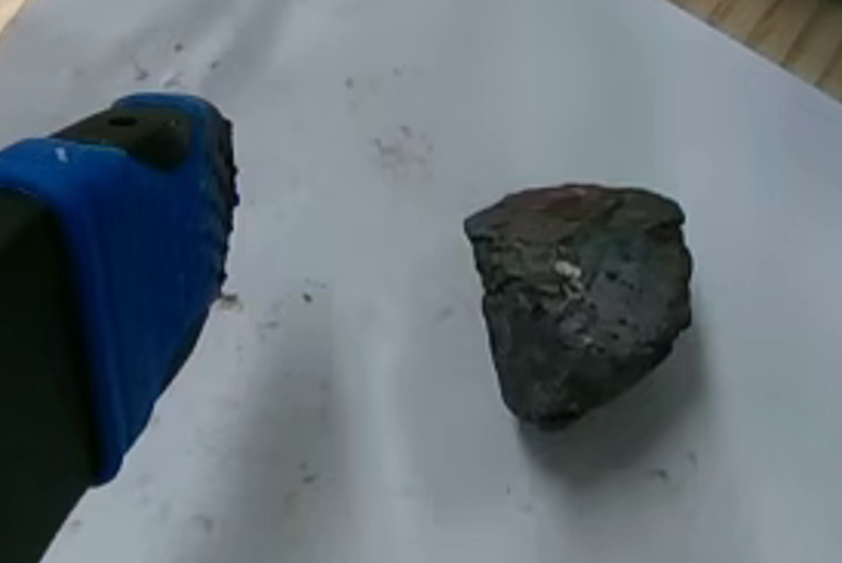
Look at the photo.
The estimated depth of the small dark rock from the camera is 4.9 in.
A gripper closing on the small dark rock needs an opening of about 0.8 in.
